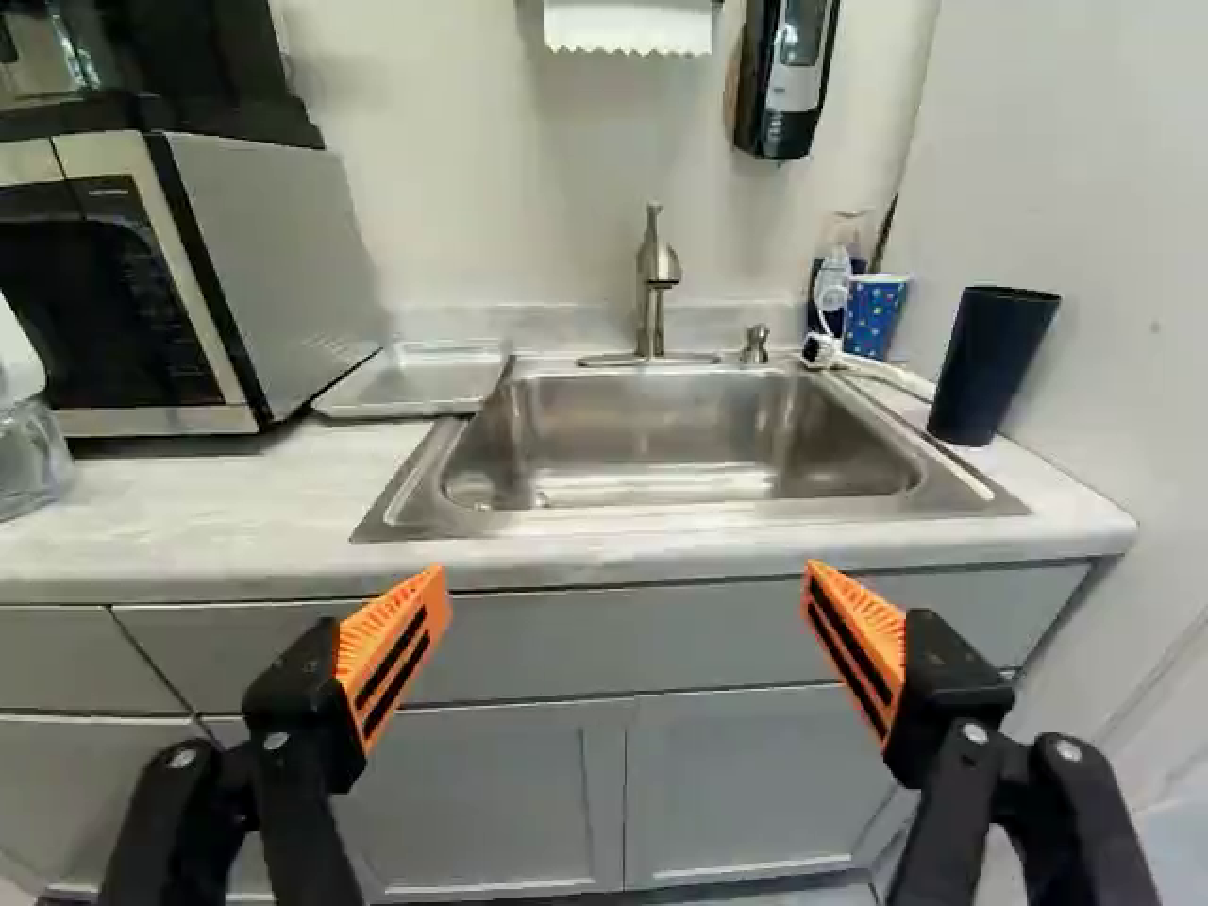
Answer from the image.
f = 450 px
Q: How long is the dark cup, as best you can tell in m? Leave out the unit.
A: 0.172
